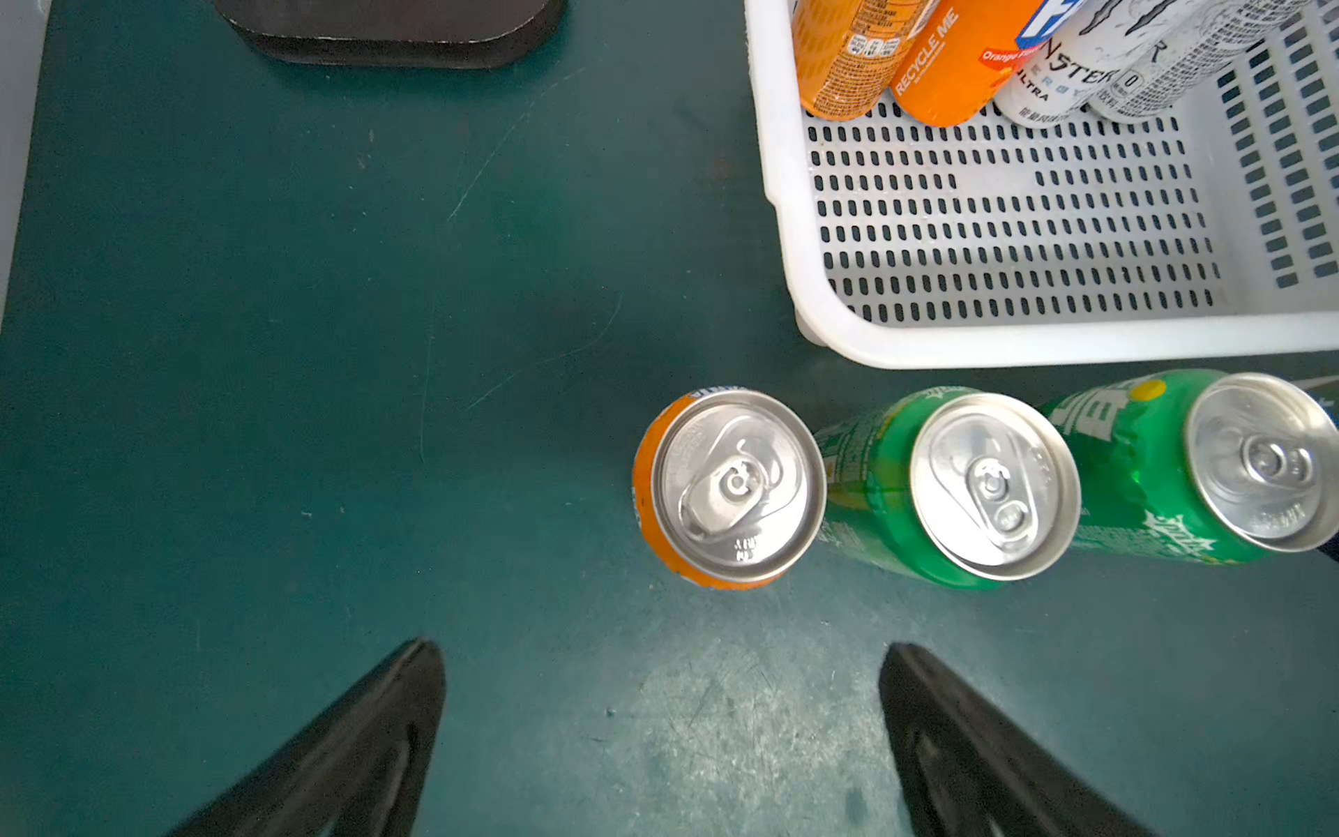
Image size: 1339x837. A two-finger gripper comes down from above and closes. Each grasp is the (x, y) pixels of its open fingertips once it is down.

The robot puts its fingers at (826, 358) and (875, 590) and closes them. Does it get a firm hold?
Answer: No

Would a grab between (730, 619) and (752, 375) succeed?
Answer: Yes

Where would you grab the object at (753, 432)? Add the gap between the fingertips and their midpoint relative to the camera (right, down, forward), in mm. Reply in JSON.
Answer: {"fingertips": [[702, 371], [734, 612]], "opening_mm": 81, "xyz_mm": [20, 27, 170]}

